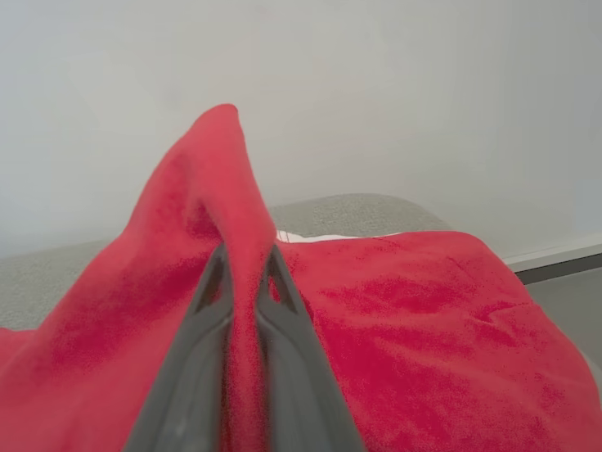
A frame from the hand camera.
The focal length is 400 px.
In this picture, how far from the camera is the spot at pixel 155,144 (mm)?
Its depth is about 442 millimetres.
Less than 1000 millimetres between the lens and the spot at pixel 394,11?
yes
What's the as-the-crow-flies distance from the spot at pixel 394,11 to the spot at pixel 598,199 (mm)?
I'd say 426 millimetres.
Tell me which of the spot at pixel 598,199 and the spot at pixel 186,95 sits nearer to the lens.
Going with the spot at pixel 186,95.
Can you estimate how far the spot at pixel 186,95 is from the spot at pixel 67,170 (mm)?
approx 161 millimetres
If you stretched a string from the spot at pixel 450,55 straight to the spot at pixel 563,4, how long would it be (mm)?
134 millimetres
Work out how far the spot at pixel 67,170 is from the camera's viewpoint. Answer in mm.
432 millimetres or so.
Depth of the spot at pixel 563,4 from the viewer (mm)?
About 472 millimetres from the camera.
